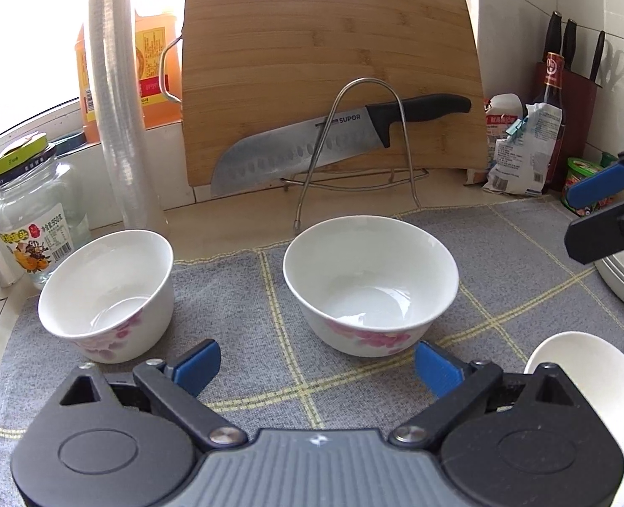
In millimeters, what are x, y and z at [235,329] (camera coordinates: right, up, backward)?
(-54, -53, -213)

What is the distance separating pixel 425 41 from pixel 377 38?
0.07 meters

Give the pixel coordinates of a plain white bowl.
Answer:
(591, 365)

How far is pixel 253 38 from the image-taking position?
261 mm

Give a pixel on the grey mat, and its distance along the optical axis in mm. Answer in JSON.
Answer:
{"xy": [245, 288], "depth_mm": 246}

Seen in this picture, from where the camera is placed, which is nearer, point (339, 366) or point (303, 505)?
point (303, 505)

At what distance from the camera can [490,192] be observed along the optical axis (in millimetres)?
411

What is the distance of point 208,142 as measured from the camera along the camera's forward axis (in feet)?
0.92

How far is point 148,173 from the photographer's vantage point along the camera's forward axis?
0.900 feet

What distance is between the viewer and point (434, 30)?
0.29 metres

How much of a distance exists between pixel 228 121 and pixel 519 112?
17.42 inches

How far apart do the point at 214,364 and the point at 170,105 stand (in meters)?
0.32

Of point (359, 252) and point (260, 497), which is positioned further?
point (359, 252)

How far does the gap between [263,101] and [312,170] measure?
85mm

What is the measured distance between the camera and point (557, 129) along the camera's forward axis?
34.5 centimetres

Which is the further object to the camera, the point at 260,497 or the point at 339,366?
the point at 339,366

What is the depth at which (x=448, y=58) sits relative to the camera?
305mm

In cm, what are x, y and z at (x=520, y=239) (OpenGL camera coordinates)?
(24.2, 1.9, -30.9)

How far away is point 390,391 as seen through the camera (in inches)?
6.88
